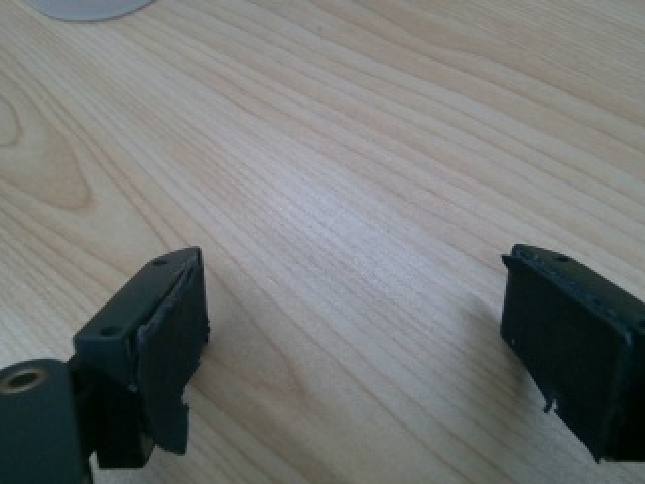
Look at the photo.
Given pixel (x=561, y=87) and pixel (x=224, y=184), return the one closer to the camera.
=> pixel (x=224, y=184)
How much more distant than pixel (x=347, y=230) is pixel (x=569, y=124)?
=> approx. 0.8 in
What's the distance from my viewpoint to pixel (x=478, y=297)?
=> approx. 4.3 in
Could you estimate how far pixel (x=265, y=230) is from the camera?
=> approx. 4.7 in
